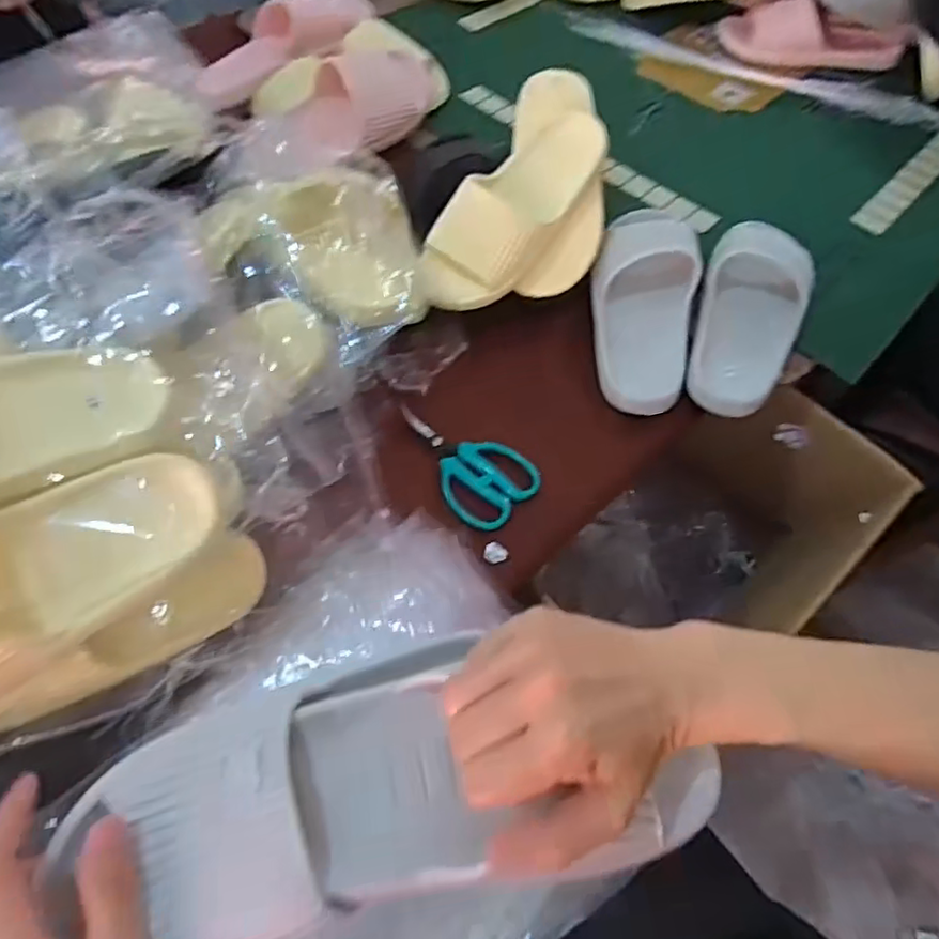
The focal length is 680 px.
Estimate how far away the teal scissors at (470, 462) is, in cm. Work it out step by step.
Edge pixels: (405, 420), (540, 471)
Physical size across the view ≈ 13.4 cm
Size in pixels = √((540 - 405)² + (471 - 420)²) = 144 px
Depth = focal length × physical size / size in pixels = 680 × 13.4 / 144 = 63.3 cm
